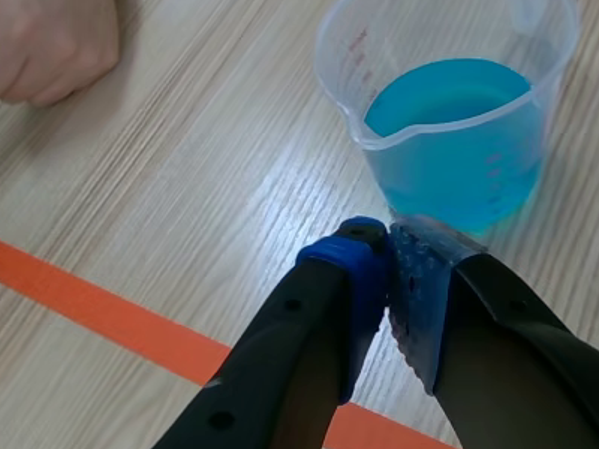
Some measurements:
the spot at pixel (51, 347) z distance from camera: 29.2 cm
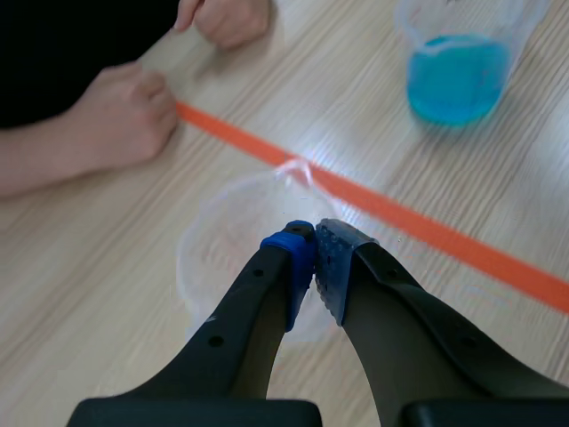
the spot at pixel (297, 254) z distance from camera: 9.9 cm
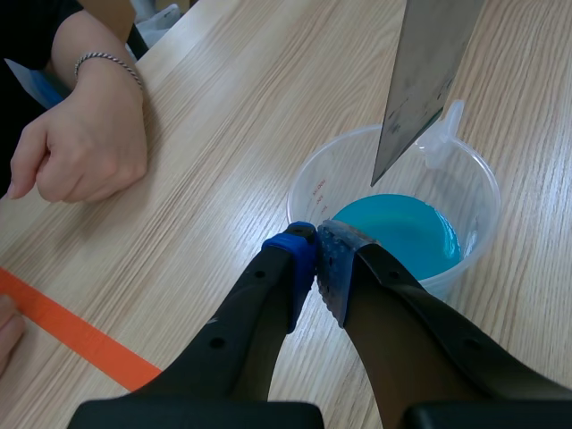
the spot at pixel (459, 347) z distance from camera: 6.4 cm
